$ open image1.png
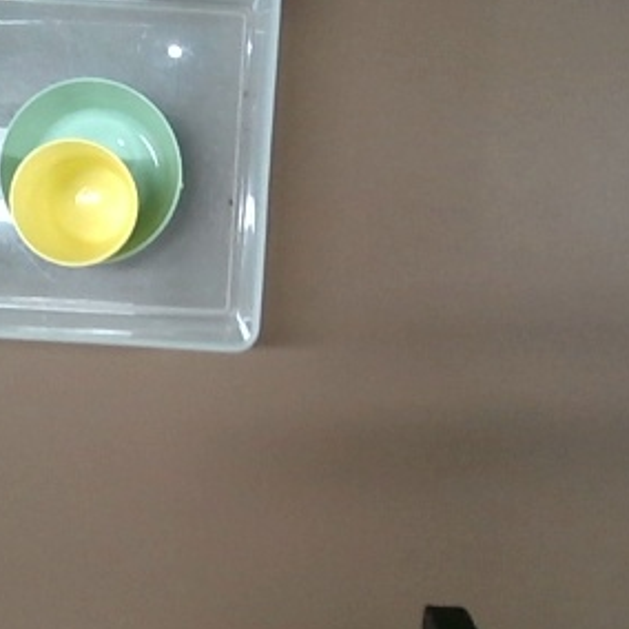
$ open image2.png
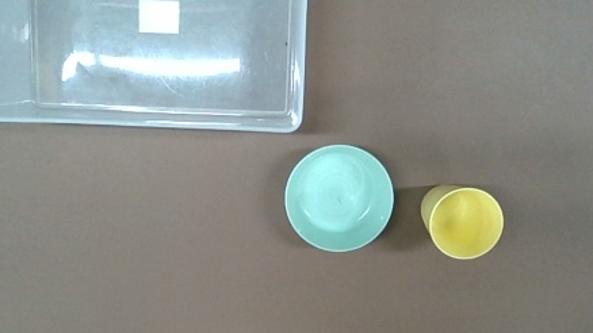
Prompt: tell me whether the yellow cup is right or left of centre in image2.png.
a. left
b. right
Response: b

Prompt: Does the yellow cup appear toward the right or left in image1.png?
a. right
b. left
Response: b

